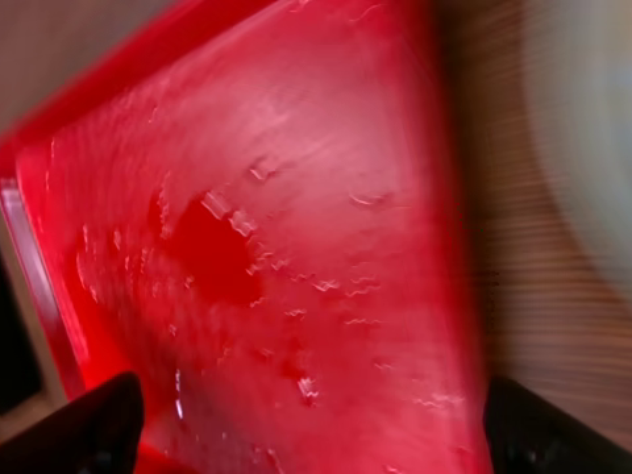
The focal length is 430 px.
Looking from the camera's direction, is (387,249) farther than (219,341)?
No

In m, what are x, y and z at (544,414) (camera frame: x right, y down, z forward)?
(0.039, 0.030, 0.073)

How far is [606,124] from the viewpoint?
11.1 centimetres

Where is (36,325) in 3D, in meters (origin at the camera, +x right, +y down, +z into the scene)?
(-0.307, 0.098, 0.464)

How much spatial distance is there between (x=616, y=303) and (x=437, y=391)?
7.2 cm

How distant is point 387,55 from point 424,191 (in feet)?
0.15

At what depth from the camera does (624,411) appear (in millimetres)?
128

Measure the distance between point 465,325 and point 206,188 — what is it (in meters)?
0.14

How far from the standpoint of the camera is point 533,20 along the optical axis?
0.11m

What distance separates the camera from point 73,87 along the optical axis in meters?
0.25

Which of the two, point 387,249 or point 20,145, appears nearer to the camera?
point 387,249

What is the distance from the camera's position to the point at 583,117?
0.11 meters

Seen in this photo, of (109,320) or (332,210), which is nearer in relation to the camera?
(332,210)

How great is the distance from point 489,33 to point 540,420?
0.10 m

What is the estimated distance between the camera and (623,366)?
125mm

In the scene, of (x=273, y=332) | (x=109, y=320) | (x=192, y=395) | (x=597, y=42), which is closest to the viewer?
(x=597, y=42)

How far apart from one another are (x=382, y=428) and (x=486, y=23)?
16.2cm

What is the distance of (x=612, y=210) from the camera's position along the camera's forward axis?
11.6cm

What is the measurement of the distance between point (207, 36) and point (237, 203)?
0.245 feet

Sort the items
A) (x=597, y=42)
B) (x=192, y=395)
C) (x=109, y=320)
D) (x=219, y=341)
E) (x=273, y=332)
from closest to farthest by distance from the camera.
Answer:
1. (x=597, y=42)
2. (x=273, y=332)
3. (x=219, y=341)
4. (x=192, y=395)
5. (x=109, y=320)

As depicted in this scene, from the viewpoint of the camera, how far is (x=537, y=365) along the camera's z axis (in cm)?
14.0

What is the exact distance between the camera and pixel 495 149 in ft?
0.42

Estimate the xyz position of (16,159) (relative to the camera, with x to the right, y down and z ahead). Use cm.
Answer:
(-25.5, -6.6, 35.8)
